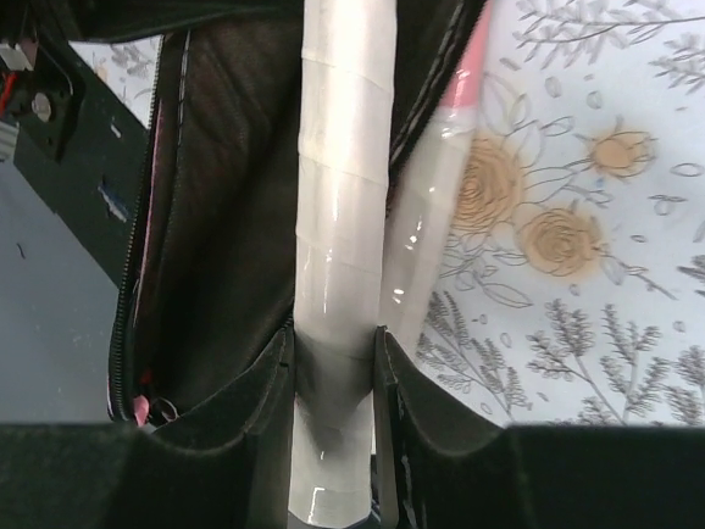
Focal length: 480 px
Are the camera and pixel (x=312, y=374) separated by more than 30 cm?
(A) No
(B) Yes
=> A
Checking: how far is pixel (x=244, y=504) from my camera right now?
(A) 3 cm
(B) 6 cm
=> B
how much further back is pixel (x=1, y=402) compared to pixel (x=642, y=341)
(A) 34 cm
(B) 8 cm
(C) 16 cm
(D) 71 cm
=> A
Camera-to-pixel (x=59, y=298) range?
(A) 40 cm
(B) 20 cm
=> A
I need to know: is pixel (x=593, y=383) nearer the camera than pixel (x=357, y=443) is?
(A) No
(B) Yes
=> A
